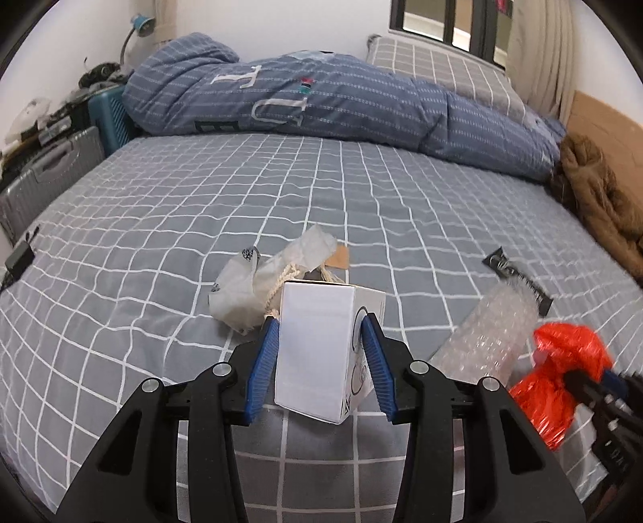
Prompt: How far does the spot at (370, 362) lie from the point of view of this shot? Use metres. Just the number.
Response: 0.097

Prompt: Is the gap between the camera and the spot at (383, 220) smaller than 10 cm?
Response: no

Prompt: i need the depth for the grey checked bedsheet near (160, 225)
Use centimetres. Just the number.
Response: 28.3

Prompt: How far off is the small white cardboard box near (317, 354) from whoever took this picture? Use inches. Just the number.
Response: 4.4

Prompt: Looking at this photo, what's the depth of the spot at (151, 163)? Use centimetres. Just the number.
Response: 47.4

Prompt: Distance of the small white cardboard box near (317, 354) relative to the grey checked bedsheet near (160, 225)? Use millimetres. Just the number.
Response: 290

